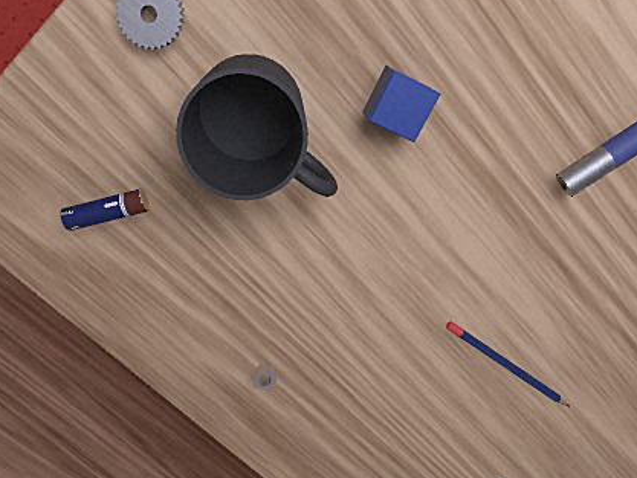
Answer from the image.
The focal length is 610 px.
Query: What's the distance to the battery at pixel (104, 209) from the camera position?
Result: 0.457 metres
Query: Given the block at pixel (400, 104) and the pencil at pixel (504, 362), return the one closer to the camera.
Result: The block
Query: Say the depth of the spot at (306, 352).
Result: 0.532 metres
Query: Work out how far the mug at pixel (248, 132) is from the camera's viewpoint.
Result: 0.456 metres
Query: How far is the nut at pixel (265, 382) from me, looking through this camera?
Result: 0.536 metres
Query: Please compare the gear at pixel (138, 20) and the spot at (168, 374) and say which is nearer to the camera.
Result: The gear at pixel (138, 20)
